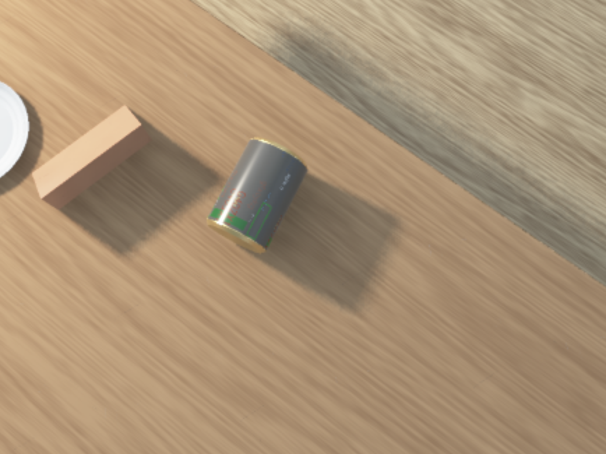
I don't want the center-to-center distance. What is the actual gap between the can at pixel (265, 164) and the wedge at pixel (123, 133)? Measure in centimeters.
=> 11
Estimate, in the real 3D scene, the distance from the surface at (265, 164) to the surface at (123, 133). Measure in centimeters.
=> 17
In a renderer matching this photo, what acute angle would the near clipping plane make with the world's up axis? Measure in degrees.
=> 79
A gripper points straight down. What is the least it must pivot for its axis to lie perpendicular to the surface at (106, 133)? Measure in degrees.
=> 46
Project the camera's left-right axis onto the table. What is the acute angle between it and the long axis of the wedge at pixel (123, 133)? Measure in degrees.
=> 38
